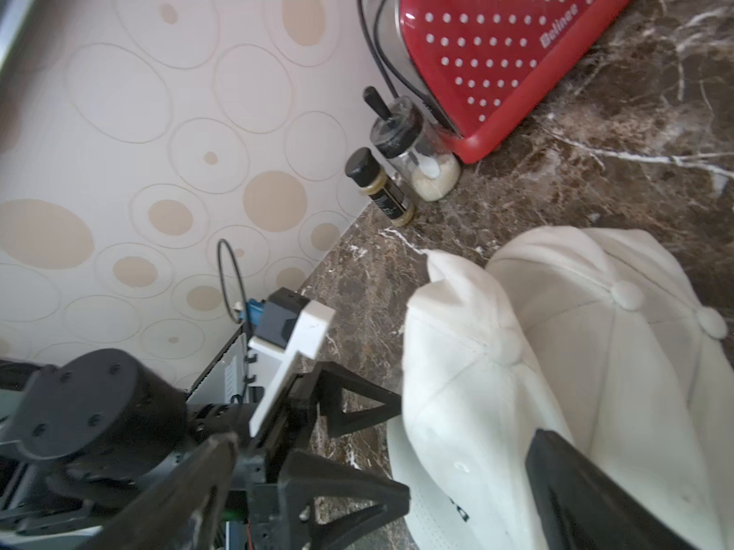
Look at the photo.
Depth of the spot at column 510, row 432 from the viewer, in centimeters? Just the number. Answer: 11.8
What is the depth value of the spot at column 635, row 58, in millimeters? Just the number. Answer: 289
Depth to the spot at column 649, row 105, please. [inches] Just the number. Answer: 10.3
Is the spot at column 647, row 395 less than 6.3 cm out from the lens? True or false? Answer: False.
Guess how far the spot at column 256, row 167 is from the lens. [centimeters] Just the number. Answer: 49.7
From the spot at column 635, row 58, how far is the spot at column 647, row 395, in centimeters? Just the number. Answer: 33.3
